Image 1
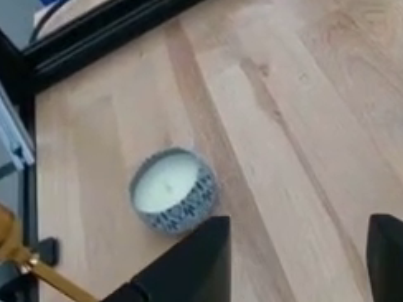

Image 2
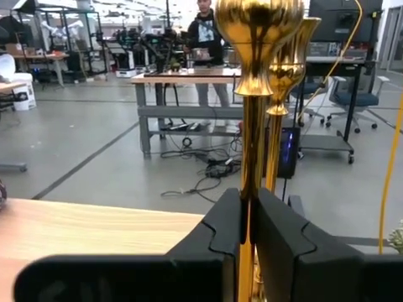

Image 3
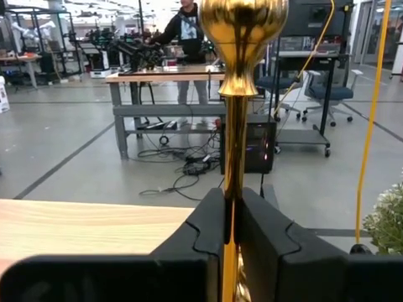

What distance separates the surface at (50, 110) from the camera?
That's 451.7 centimeters.
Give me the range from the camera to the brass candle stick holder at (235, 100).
It's roughly 8.5 centimeters from the lens.
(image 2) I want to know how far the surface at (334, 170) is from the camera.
The camera is 245.0 centimeters from the surface at (334, 170).
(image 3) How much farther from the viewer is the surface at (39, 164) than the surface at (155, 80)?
That's about 41.0 centimeters.
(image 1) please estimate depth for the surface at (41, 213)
That's 48.3 centimeters.
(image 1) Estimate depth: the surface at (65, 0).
Approximately 70.3 centimeters.
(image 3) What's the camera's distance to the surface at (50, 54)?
Somewhere near 541.7 centimeters.
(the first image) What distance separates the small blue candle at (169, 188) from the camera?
That's 38.3 centimeters.
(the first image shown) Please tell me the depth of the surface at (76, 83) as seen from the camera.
Roughly 59.2 centimeters from the viewpoint.
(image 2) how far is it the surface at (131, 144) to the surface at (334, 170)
That's roughly 217.1 centimeters.
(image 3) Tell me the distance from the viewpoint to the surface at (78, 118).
404.8 centimeters or so.
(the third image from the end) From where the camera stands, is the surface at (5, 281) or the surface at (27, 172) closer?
It's the surface at (5, 281).
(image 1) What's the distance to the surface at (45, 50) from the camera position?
Around 62.3 centimeters.
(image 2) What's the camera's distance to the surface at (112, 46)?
579.1 centimeters, roughly.
